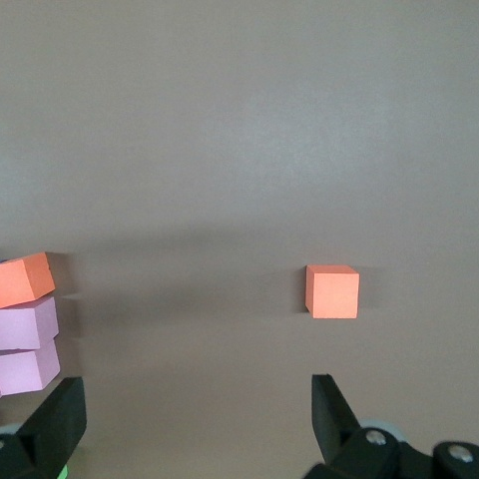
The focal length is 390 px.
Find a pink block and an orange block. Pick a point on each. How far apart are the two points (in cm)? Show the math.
Pink block: pixel (24, 371), depth ≈ 54.5 cm
Orange block: pixel (332, 283), depth ≈ 51.1 cm
Offset in the image plane ≈ 44.7 cm
Depth offset = 54.5 - 51.1 = 3.4 cm
Distance = sqrt(offset in the image plane^2 + depth offset^2) = sqrt(44.7^2 + 3.4^2) = 44.8 cm
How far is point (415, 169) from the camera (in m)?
0.543
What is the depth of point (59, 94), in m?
0.548
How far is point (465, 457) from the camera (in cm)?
9.3
